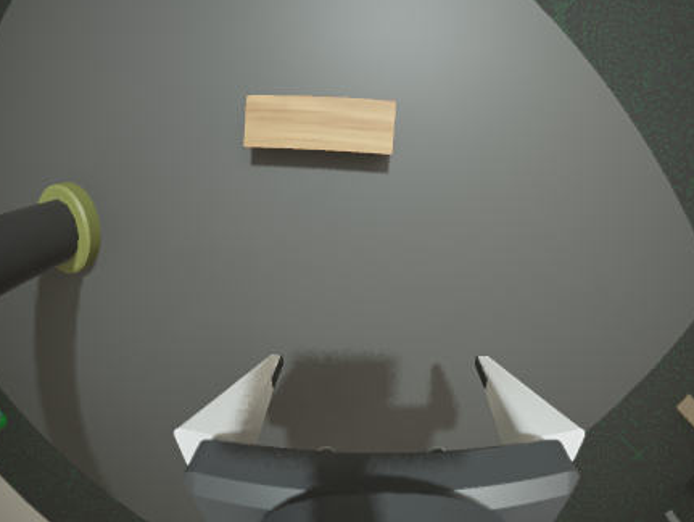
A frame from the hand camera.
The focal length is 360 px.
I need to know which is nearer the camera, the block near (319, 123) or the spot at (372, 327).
That would be the block near (319, 123).
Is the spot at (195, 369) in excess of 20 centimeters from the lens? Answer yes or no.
yes
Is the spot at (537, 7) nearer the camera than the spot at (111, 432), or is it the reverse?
Closer: the spot at (537, 7)
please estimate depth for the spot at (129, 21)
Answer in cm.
The camera is 23.4 centimeters from the spot at (129, 21).
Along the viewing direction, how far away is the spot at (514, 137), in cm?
About 24.6 centimeters.
